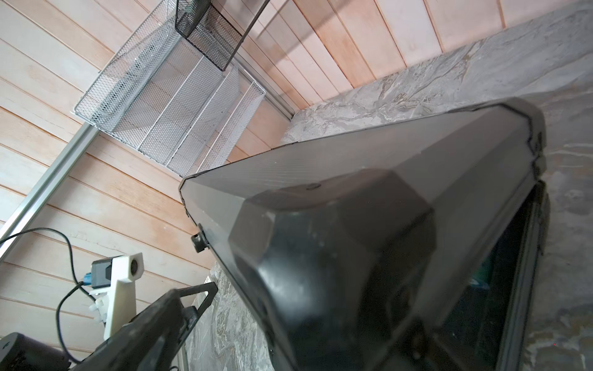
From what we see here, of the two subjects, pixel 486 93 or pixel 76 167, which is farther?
pixel 76 167

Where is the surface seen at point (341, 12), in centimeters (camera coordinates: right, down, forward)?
(11.5, -31.7, 41.2)

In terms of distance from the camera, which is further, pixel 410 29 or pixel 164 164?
pixel 164 164

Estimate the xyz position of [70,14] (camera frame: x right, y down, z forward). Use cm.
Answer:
(-50.8, -37.3, 49.0)

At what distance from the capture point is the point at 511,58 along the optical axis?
256mm

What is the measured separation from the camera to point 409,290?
0.064 meters

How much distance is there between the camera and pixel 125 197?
0.569m

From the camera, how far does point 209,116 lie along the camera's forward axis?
58.4 cm

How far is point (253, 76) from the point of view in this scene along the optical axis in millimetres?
655

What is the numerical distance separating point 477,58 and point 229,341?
59.9 centimetres

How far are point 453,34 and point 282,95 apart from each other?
471mm

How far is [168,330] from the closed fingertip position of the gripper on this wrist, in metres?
0.047

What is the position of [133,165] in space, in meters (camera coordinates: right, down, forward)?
(-0.418, -0.045, 0.575)

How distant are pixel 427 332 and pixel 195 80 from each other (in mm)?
643

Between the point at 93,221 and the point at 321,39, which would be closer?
the point at 321,39

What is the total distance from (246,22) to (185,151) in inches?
13.76

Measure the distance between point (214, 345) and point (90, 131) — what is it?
55.1 centimetres

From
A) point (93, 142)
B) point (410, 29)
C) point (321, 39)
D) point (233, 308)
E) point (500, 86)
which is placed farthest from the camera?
point (93, 142)

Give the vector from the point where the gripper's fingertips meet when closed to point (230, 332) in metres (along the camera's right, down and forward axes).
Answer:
(-0.107, 0.227, 0.316)

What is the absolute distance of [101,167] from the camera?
0.540 metres

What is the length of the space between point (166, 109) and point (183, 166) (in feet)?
0.464

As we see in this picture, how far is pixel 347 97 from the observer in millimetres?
517

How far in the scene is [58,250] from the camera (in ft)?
1.660

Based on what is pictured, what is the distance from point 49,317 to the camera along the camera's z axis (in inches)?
19.79

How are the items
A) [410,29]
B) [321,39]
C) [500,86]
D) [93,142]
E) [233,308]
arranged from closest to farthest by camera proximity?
[500,86] → [410,29] → [233,308] → [321,39] → [93,142]

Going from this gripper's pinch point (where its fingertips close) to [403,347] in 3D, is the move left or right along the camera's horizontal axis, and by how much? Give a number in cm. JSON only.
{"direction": "right", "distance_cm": 3.6}

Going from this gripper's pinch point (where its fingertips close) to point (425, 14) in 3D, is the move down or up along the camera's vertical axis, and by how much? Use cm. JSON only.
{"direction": "up", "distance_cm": 31.9}
